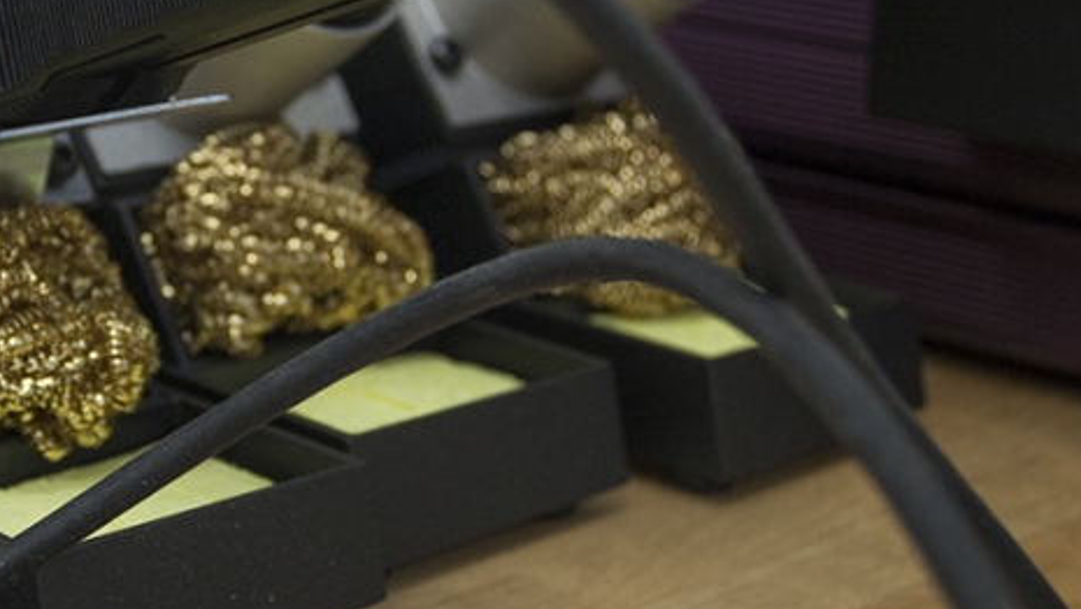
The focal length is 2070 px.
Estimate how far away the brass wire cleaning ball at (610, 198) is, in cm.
68.3
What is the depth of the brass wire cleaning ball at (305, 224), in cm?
61.8
